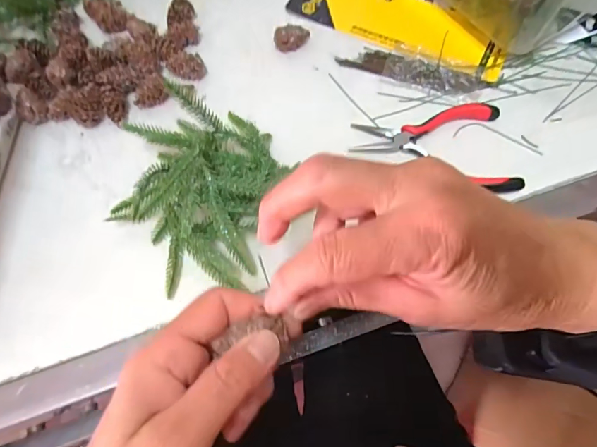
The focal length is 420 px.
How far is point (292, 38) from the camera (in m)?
0.395
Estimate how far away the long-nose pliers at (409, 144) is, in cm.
35.2
